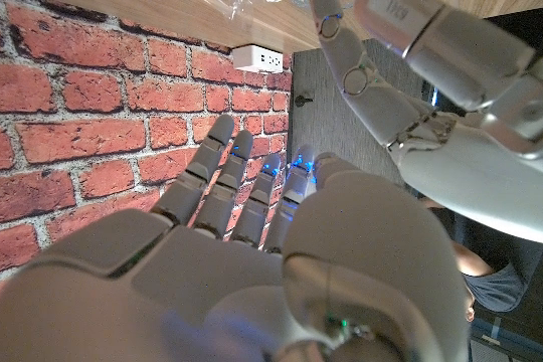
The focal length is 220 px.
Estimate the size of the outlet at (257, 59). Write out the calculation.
Actual span ≈ 14.0 cm
Edge pixels: (233, 59), (282, 59)
Span in pixels = 282 - 233 = 49 px
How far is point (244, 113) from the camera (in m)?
0.686
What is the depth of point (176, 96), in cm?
50.0
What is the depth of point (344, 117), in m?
1.741
